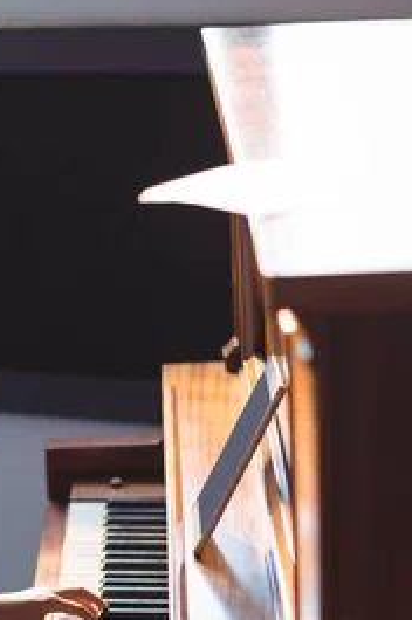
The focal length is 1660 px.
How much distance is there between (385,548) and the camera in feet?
3.73

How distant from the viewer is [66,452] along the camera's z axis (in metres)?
2.26

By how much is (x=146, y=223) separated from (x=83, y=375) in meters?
0.30

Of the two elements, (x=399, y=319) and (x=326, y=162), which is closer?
(x=399, y=319)

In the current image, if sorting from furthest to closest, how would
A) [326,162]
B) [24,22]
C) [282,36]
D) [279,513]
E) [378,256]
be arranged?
1. [24,22]
2. [282,36]
3. [279,513]
4. [326,162]
5. [378,256]

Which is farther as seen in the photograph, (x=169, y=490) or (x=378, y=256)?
(x=169, y=490)

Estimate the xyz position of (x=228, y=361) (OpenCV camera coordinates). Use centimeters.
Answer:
(3, 7, 225)

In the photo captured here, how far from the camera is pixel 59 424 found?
2954 millimetres

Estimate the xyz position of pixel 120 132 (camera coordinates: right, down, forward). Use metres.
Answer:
(-0.14, -0.29, 2.76)

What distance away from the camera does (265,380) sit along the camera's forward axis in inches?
70.8

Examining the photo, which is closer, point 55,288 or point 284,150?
point 284,150

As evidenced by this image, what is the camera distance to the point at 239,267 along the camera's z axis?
86.6 inches

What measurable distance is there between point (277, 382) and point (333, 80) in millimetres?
320

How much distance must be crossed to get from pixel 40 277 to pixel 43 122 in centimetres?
26

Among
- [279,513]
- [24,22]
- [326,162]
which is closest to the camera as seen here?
[326,162]

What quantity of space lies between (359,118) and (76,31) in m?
1.26

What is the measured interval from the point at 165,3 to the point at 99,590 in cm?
114

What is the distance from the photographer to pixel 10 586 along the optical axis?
10.2ft

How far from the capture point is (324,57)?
1.90 m

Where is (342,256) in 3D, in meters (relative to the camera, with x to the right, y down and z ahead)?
(0.09, -0.03, 1.08)

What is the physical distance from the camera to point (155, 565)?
202 centimetres

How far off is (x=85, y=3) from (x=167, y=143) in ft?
0.89

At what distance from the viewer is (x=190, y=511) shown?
1.85 meters
